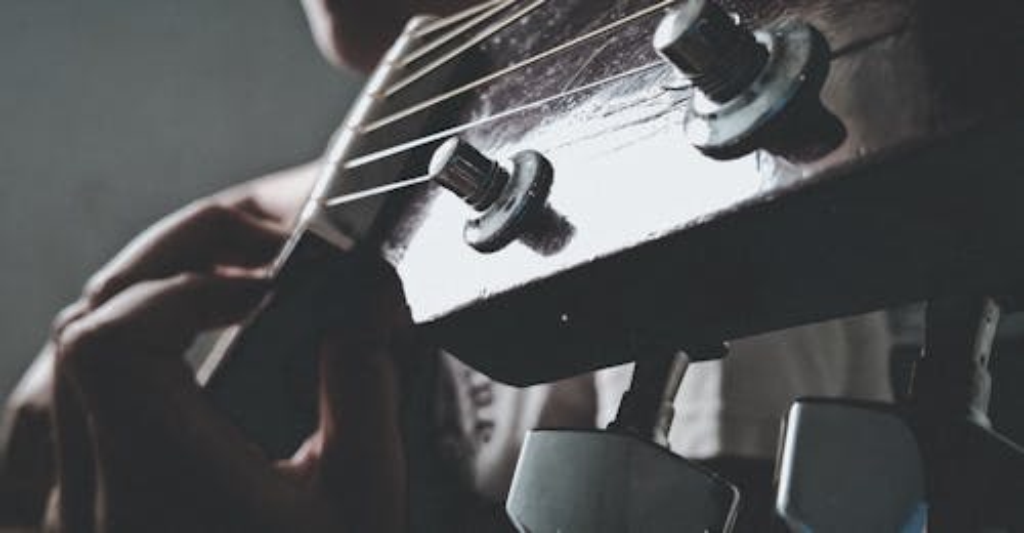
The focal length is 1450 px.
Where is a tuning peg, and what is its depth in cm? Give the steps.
Pixel: (492, 191)
Endpoints: (435, 154), (533, 216)
Size in the image = √((533 - 435)² + (216 - 154)²) = 116 px
Physical size ≈ 1.6 cm
Depth = focal length × physical size / size in the image = 1450 × 1.6 / 116 = 20.0 cm
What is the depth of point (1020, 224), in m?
0.17
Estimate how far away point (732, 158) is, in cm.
17.9
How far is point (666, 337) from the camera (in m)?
0.20
